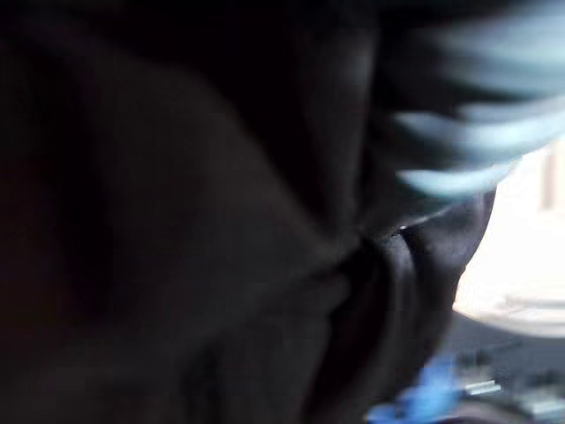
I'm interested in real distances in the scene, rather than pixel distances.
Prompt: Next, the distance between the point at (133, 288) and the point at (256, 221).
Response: about 3.9 centimetres

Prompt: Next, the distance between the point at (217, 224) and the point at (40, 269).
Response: about 4.5 centimetres

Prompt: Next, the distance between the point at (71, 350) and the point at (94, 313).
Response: about 1.0 centimetres

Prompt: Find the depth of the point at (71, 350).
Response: about 7.0 centimetres

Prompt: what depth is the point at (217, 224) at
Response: about 8.5 centimetres

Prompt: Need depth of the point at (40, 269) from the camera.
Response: about 7.1 centimetres

